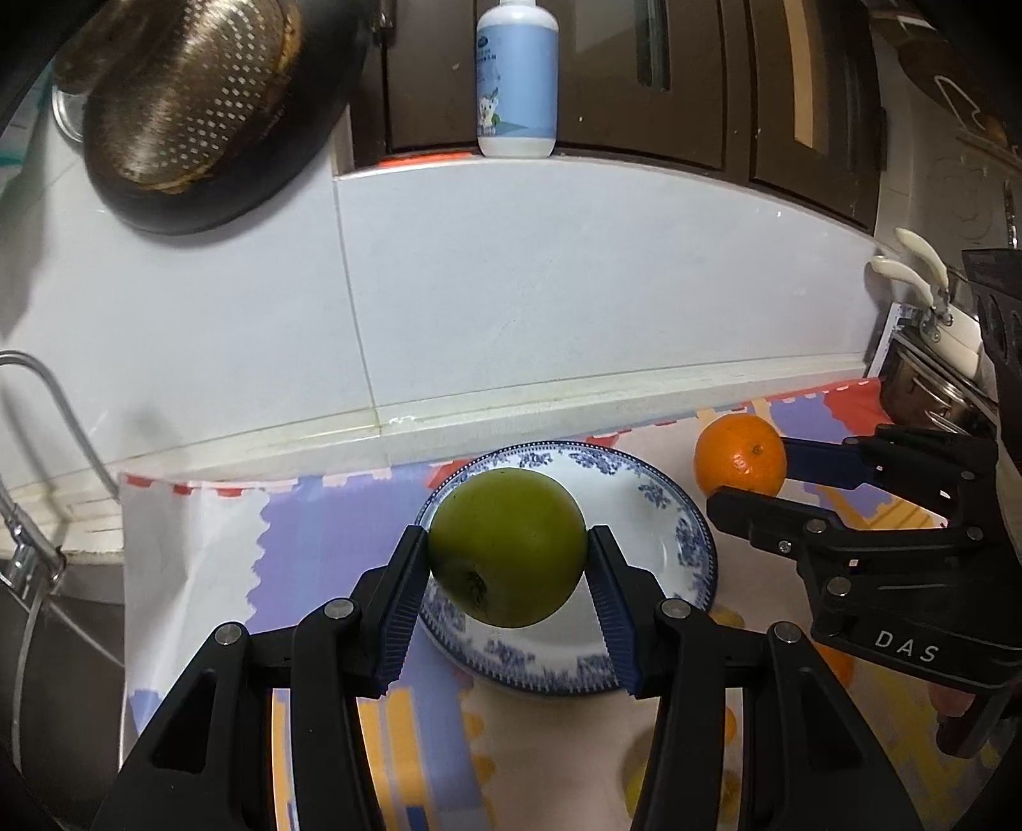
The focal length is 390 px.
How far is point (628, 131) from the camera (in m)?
0.269
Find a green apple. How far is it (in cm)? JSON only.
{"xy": [509, 541], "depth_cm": 9.7}
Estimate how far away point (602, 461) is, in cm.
33.0
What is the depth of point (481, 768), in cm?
15.3
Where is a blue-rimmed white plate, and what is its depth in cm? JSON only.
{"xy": [559, 656], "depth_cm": 20.2}
